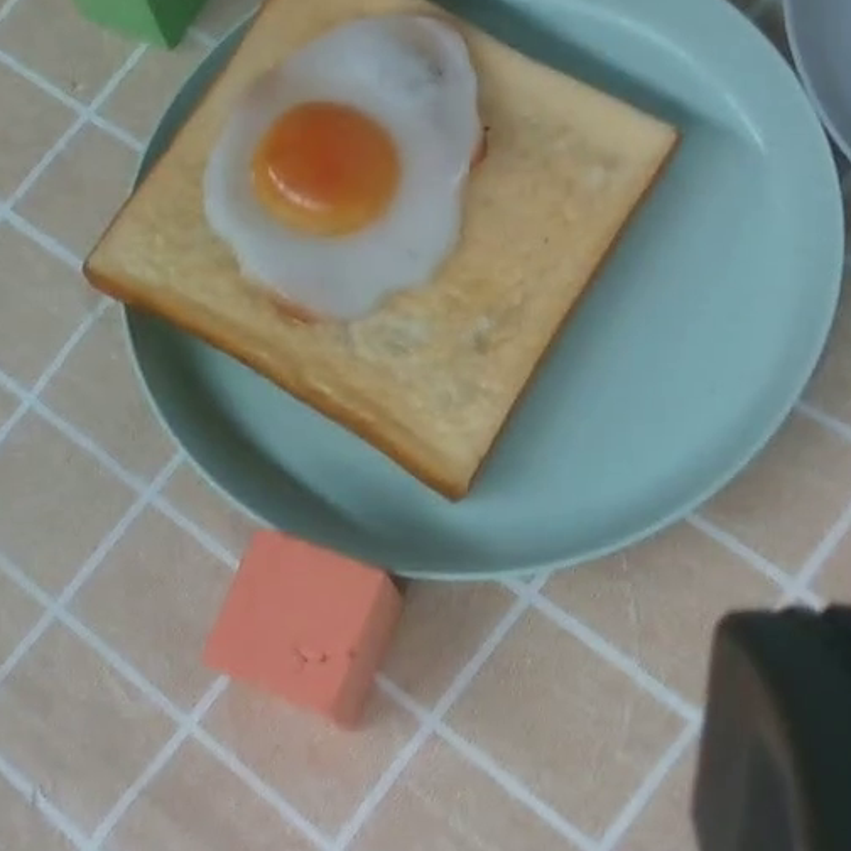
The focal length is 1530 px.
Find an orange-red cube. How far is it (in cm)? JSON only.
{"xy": [311, 601], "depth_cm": 36.5}
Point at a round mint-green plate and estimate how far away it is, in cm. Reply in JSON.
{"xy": [679, 365], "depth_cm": 39.5}
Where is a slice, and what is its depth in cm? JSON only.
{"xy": [416, 374], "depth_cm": 39.2}
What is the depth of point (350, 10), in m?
0.418
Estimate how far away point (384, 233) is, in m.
0.399
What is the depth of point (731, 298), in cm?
39.7
